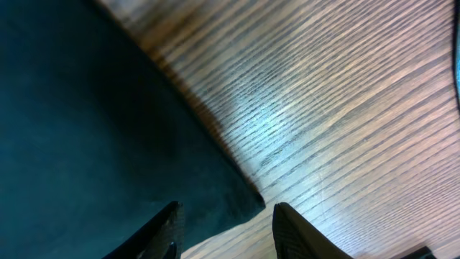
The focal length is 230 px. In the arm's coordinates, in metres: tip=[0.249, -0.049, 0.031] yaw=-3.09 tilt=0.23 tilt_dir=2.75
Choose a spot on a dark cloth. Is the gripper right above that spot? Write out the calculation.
Dark cloth: at (111, 152)
Spot straight below the gripper: (213, 157)
Gap right in the image ≈ -0.051 m
Gap up in the image ≈ 0.010 m
Image right, in the arm's axes = (cos(yaw), sin(yaw)) = (cos(-3.09), sin(-3.09)) = (-0.999, -0.052)
Image up, in the arm's axes = (-sin(yaw), cos(yaw)) = (0.052, -0.999)
Move = gap right × image right + gap up × image up = -0.051 × (-0.999, -0.052) + 0.010 × (0.052, -0.999) = (0.051, -0.007) m
Goal = tip + move = (0.249, -0.049) + (0.051, -0.007) = (0.300, -0.056) m
Distance to move = √(0.051² + (-0.007)²) = 0.051 m
Lined up (within 0.02 m)? 0.051 ≥ 0.02, so no
